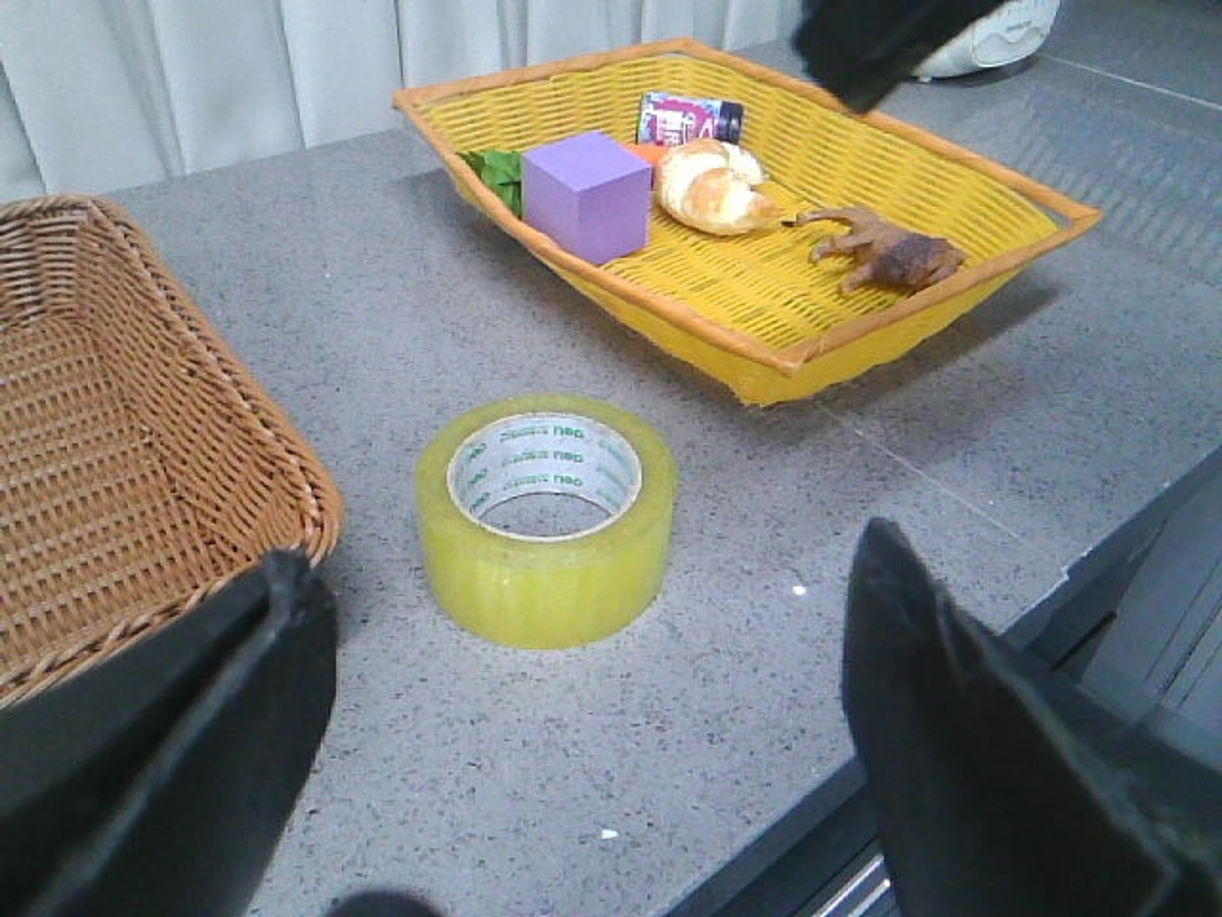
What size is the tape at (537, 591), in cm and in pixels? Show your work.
Actual size ≈ 10.1 cm
Opposite edges: (419, 522), (671, 522)
Size in the image = 671 − 419 = 252 px
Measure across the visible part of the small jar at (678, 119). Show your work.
Actual size ≈ 7.7 cm
Opposite edges: (639, 115), (742, 128)
Size in the image = √((742 − 639)² + (128 − 115)²) = 104 px
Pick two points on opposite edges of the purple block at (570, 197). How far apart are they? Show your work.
Actual size ≈ 8.1 cm
Opposite edges: (524, 197), (650, 197)
Size in the image = 650 − 524 = 126 px
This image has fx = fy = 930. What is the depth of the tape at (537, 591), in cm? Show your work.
Distance from the camera = focal length × actual size / size in the image = 930 × 10.1 / 252 = 37.3 cm
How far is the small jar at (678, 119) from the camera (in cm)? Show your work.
Distance from the camera = focal length × actual size / size in the image = 930 × 7.7 / 104 = 68.9 cm
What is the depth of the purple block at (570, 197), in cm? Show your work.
Distance from the camera = focal length × actual size / size in the image = 930 × 8.1 / 126 = 59.8 cm
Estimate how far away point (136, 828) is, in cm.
7.2
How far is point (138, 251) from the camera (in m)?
0.483
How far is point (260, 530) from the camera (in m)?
0.382
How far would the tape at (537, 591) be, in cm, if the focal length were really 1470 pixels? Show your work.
Distance from the camera = focal length × actual size / size in the image = 1470 × 10.1 / 252 = 58.9 cm
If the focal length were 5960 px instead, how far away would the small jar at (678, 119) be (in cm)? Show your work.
Distance from the camera = focal length × actual size / size in the image = 5960 × 7.7 / 104 = 441.3 cm
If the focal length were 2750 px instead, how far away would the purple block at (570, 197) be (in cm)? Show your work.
Distance from the camera = focal length × actual size / size in the image = 2750 × 8.1 / 126 = 176.8 cm
